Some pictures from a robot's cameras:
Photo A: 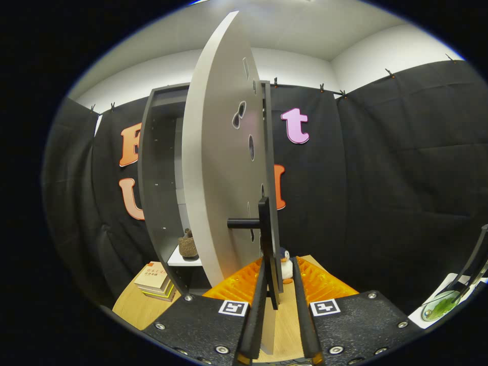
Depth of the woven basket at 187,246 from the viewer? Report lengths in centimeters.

43.5

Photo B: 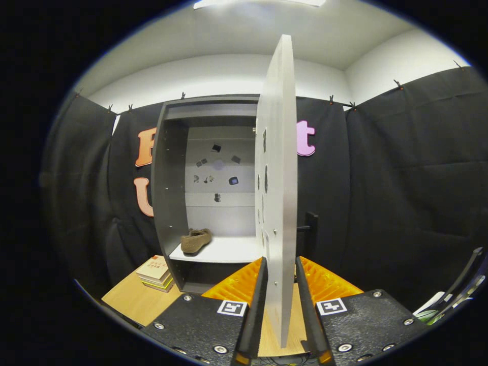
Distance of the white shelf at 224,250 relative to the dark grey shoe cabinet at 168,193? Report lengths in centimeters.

32.1

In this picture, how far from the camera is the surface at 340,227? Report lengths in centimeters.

100.4

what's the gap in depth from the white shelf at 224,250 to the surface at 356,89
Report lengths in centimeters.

46.1

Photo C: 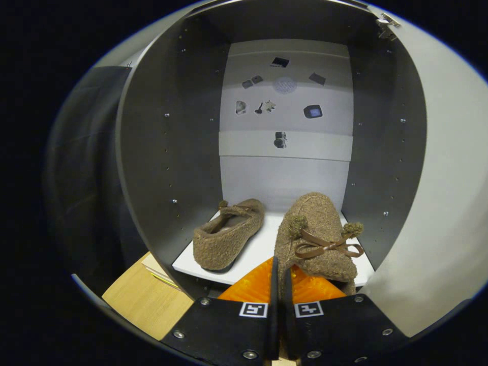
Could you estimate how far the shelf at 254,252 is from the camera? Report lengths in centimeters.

27.0

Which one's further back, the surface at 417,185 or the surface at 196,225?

surface at 196,225

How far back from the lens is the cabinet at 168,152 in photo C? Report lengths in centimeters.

25.1

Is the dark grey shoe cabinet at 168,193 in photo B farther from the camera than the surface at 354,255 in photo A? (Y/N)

N

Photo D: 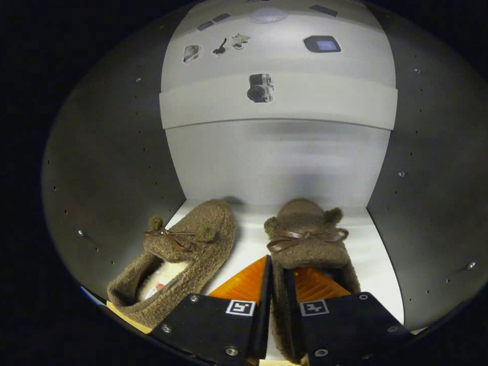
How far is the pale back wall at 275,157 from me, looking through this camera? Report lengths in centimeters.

21.8

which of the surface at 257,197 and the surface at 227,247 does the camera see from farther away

surface at 257,197

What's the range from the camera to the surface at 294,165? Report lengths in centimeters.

21.7

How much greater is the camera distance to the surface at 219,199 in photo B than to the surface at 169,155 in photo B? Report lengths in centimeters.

18.5

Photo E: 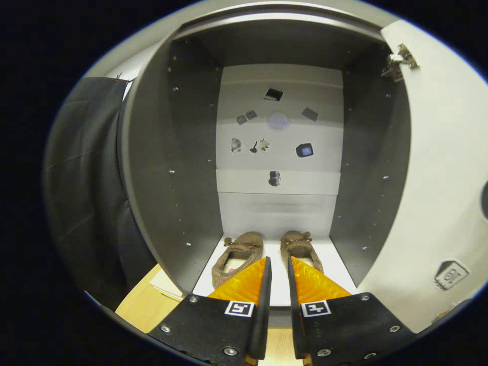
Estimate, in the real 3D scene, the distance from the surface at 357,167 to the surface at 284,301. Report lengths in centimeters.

34.9

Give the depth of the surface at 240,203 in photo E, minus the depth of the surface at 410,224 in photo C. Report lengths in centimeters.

36.7

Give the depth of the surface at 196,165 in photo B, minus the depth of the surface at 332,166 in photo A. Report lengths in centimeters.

-21.5

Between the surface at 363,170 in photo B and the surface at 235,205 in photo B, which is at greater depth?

surface at 363,170 in photo B

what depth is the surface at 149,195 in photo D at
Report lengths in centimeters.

22.4

